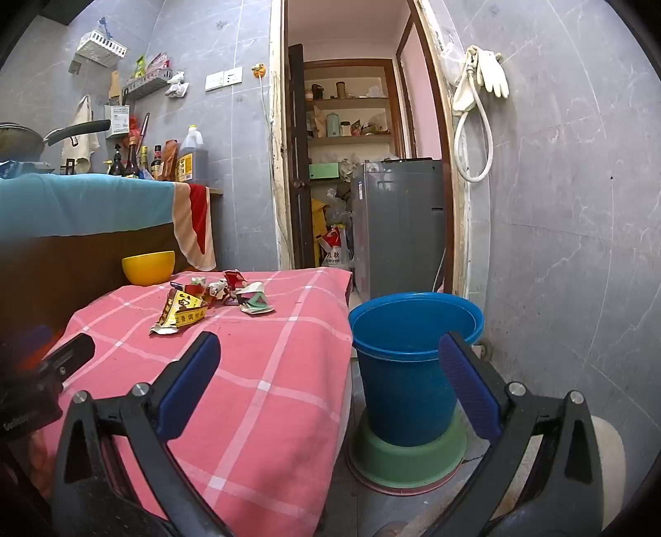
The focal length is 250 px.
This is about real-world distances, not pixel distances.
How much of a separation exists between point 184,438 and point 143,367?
0.112 meters

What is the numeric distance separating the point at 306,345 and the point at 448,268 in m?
0.969

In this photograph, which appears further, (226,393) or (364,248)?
(364,248)

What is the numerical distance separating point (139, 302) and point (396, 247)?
1.182 m

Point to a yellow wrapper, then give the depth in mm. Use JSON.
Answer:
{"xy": [179, 312], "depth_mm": 277}

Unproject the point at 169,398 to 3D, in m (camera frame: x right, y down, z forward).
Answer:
(-0.051, 0.044, 0.062)

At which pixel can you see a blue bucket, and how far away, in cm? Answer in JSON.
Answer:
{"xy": [412, 330], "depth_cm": 57.0}

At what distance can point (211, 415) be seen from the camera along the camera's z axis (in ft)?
0.509

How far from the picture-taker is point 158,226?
1.857 ft

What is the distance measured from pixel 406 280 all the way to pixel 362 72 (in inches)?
77.91

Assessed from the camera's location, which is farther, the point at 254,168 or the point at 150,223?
the point at 254,168

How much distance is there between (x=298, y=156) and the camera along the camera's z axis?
164.8 cm

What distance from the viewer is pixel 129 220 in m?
0.445

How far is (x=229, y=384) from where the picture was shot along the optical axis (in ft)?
0.623

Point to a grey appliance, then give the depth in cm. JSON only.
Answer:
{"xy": [396, 231], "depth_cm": 128.1}

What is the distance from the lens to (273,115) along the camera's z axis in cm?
84.7

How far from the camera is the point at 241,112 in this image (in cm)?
84.0

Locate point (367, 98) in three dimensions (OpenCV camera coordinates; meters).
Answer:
(0.364, -1.461, 1.901)

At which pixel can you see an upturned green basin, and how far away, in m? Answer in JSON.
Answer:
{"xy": [409, 459], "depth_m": 0.398}

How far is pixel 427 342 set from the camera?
55.6cm

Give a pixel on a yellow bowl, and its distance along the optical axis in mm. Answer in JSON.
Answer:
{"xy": [148, 267], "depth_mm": 437}

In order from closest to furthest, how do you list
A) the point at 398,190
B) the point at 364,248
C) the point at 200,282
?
the point at 200,282 → the point at 398,190 → the point at 364,248
